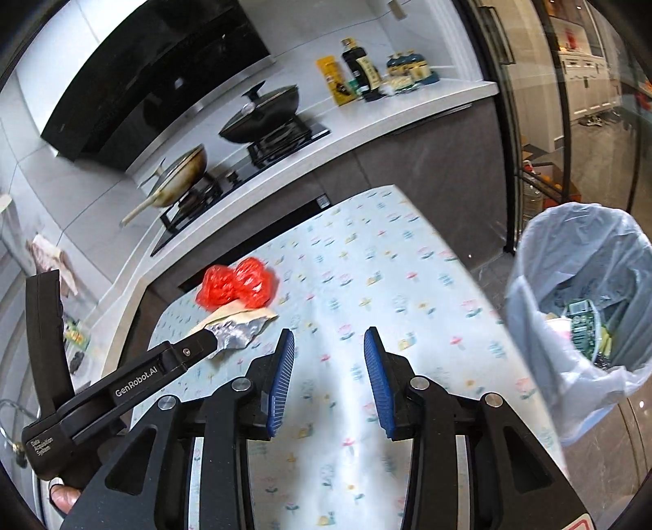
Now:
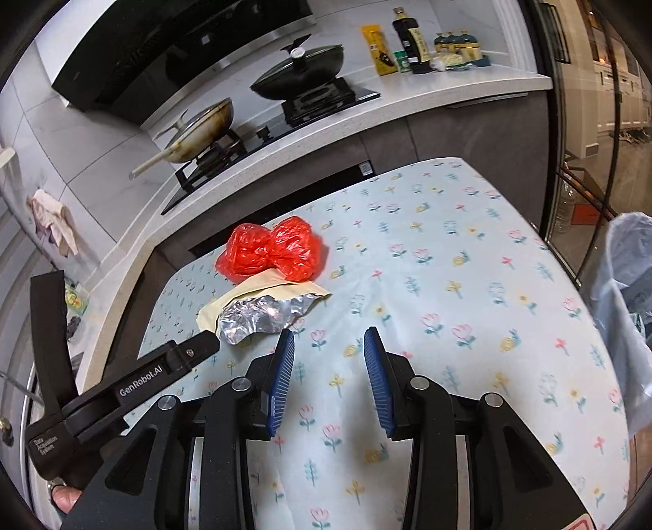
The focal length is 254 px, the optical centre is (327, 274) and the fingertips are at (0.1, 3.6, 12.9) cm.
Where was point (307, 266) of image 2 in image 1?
[260, 296]
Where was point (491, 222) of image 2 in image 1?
[405, 243]
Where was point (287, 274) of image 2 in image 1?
[246, 304]
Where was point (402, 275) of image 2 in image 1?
[328, 297]
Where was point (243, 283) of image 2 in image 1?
[215, 312]
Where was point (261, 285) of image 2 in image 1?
[227, 313]
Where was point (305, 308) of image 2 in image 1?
[259, 328]
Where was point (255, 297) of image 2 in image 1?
[223, 322]
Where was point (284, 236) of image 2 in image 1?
[242, 274]
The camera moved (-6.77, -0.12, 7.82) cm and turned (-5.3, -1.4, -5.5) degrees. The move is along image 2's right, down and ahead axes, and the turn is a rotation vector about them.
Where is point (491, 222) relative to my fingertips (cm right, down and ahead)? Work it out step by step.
Match in image 1: (405, 243)
Lens distortion: too large to triangulate
Depth ≈ 23.5 cm
Right of the camera ≈ 18.3 cm
Down from the camera ≈ -5.8 cm
Offset = (right, down, depth) − fingertips = (18.3, -5.8, 23.5) − (0.1, 3.6, 12.9) = (18.2, -9.4, 10.6) cm
Between the fingers? no
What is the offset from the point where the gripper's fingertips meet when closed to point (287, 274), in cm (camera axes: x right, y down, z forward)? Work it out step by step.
Match in image 1: (246, 304)
Lens distortion: too large to triangulate
Depth ≈ 29.4 cm
Right of the camera ≈ -4.8 cm
Down from the camera ≈ 0.1 cm
Offset = (right, down, depth) − fingertips = (-4.8, 0.1, 29.4) − (0.1, 3.6, 12.9) = (-4.9, -3.5, 16.5) cm
Between the fingers? no
